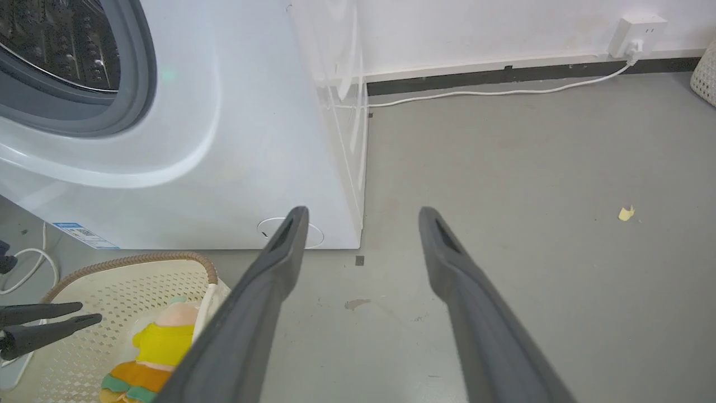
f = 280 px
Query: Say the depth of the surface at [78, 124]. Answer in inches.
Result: 13.1 inches
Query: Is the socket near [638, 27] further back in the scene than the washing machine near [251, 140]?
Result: yes
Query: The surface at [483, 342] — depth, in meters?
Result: 0.061 meters
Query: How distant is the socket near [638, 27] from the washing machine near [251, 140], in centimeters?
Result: 92.0 centimeters
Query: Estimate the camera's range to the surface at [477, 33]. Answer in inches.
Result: 27.0 inches
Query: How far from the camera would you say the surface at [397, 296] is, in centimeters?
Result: 47.7 centimeters
